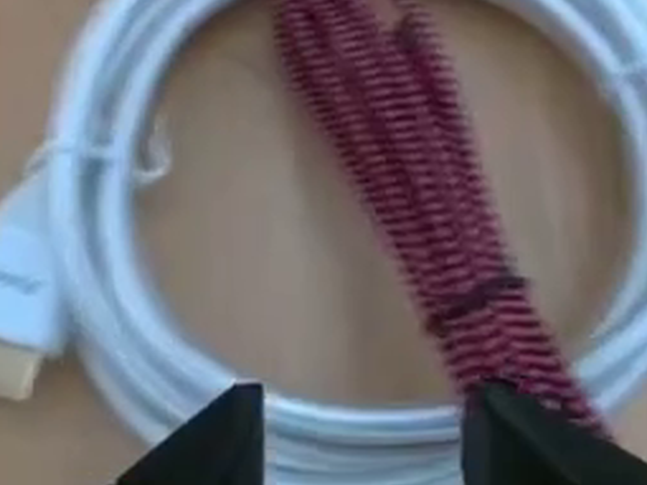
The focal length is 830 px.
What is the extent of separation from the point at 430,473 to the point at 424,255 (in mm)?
39

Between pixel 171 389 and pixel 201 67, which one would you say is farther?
pixel 201 67

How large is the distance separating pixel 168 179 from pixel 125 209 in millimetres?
22

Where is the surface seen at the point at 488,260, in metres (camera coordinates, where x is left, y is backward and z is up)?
(-0.026, -0.132, -0.003)

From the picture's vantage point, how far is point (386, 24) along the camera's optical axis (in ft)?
0.59

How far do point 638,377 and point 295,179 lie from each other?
0.250ft

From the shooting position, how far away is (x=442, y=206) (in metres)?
0.14

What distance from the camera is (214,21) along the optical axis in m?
0.18

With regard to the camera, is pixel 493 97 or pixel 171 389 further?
pixel 493 97

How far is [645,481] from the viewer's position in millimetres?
75

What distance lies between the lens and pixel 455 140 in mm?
146

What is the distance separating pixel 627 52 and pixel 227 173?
0.279 ft

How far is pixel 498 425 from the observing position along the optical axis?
9.1 centimetres

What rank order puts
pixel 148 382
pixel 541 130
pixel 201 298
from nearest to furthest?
pixel 148 382 → pixel 201 298 → pixel 541 130

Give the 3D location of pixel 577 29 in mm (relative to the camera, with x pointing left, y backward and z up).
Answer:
(-53, -175, 44)

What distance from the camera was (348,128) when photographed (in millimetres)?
155

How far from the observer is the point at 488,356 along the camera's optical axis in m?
0.13
